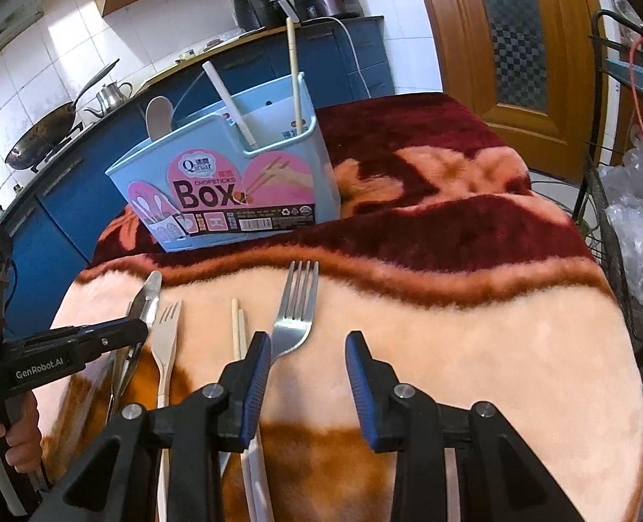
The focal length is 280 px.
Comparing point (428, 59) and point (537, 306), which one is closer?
point (537, 306)

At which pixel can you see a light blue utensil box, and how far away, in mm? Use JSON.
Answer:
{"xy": [233, 190], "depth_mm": 193}

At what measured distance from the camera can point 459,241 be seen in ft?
0.529

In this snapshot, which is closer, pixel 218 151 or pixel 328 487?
pixel 328 487

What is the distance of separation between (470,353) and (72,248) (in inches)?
34.86

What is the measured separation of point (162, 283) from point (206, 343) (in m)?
0.094

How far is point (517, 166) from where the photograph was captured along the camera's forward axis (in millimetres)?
204

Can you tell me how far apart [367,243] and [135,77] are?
131.3 cm

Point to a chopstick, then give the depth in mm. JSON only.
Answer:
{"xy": [237, 330], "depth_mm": 161}

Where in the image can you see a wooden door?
(518, 31)

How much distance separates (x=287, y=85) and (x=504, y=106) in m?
1.283

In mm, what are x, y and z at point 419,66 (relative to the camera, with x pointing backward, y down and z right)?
(-1124, -1016, 526)

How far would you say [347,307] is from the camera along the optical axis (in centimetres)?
15.3

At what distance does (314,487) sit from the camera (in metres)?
0.091

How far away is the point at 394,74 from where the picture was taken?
4.112 feet

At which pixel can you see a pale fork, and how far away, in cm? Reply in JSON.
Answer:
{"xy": [167, 339], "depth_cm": 16.3}

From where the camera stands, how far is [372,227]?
0.628ft

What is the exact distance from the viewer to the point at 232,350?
154 millimetres

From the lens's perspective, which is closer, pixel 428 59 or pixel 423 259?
pixel 423 259

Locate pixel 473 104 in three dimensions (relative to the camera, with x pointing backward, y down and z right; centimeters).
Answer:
(-102.2, -74.4, 73.3)

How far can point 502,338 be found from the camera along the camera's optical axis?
0.371ft
